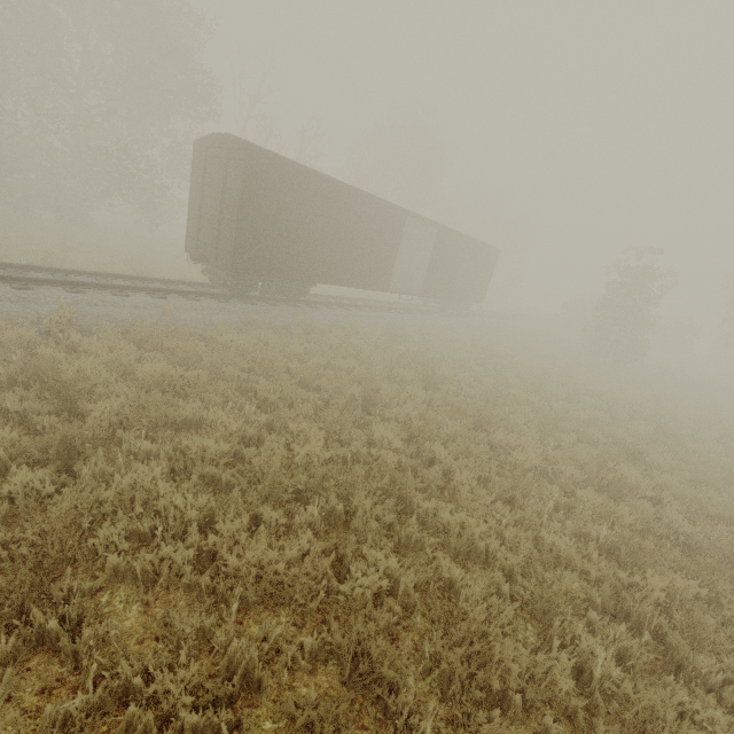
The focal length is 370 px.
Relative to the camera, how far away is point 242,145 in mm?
10445

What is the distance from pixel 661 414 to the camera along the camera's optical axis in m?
13.4

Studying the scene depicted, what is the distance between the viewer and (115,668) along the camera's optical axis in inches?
110

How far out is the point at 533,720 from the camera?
3.24 m

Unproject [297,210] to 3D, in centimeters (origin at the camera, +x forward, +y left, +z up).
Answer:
(1230, 232, 525)

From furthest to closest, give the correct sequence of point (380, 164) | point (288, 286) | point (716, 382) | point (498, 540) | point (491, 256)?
point (380, 164) > point (716, 382) > point (491, 256) > point (288, 286) > point (498, 540)

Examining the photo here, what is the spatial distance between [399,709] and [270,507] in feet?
8.04

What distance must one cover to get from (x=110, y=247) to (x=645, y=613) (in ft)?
78.1

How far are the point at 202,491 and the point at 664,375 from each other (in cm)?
2762

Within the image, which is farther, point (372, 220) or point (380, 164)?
point (380, 164)

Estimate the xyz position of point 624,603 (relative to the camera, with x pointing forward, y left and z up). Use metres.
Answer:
(4.40, -3.09, -2.84)

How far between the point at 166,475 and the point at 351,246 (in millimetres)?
11818

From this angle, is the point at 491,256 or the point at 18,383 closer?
the point at 18,383

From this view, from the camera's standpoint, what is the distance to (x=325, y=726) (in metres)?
2.41

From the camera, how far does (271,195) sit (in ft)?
37.5

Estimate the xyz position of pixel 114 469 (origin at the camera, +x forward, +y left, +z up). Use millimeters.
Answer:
(4496, 3098, -1258)

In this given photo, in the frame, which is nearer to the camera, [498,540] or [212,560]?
[212,560]

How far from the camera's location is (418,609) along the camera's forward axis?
4.00 m

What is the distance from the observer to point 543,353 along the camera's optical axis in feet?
67.9

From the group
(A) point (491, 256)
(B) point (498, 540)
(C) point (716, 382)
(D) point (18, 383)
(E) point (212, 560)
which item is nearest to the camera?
(E) point (212, 560)

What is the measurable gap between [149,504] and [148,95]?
2700 cm
